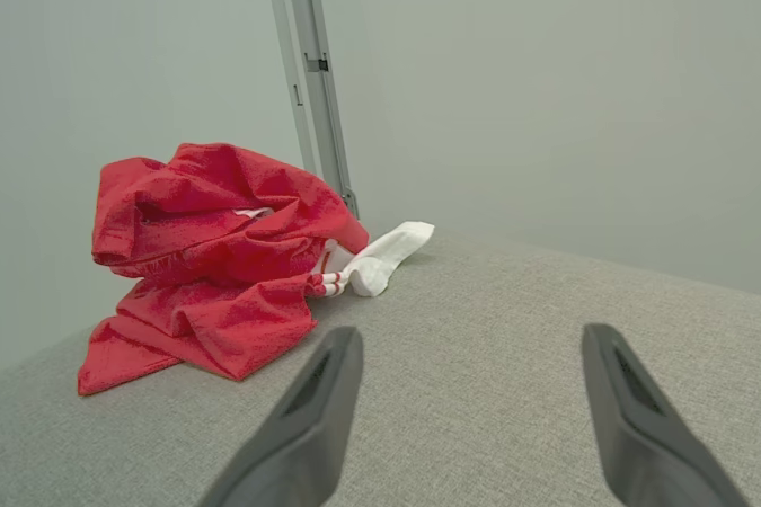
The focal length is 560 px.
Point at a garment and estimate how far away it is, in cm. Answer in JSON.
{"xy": [223, 224], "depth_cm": 41.9}
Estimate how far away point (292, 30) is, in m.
1.03
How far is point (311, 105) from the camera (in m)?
1.12
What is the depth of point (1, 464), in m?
0.34
